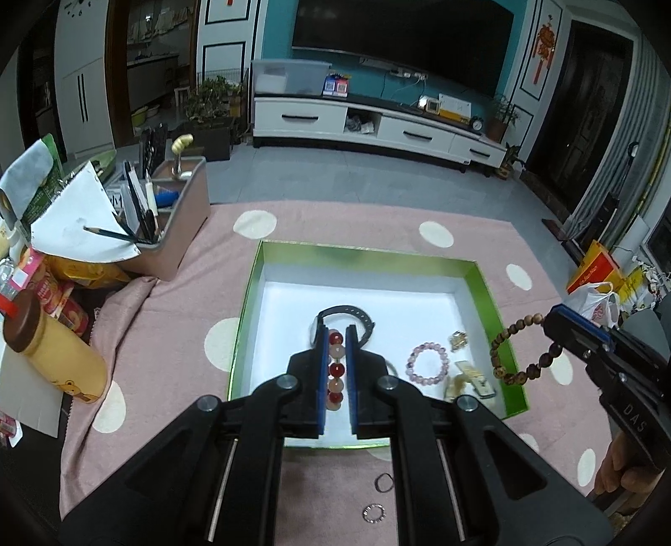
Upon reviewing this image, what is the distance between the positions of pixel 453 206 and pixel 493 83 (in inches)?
50.95

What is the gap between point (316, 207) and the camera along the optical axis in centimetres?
44.6

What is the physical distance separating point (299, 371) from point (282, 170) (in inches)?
59.22

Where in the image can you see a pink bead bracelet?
(428, 363)

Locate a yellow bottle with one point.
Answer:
(55, 357)

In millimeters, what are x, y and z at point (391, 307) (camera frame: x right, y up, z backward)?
(73, -54, -327)

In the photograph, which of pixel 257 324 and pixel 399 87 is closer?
pixel 257 324

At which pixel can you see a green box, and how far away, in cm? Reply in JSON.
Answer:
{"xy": [484, 292], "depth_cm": 28.3}

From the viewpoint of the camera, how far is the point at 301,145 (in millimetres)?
1645

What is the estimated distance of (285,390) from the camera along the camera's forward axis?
2.96 inches

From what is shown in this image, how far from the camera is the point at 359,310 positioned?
295mm

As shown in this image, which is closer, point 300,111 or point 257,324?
point 257,324

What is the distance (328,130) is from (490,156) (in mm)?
1382

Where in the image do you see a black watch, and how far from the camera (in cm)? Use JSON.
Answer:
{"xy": [361, 315], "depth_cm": 29.7}

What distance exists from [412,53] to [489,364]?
2.02 meters

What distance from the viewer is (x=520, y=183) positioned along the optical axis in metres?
2.21

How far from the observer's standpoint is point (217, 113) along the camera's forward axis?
140.6 cm

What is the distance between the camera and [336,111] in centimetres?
144.8

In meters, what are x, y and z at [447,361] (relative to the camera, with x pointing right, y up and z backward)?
(0.136, -0.116, -0.278)

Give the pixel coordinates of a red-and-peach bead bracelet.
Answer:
(336,370)

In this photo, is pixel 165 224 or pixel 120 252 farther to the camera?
pixel 165 224

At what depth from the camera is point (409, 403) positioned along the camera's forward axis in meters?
0.07
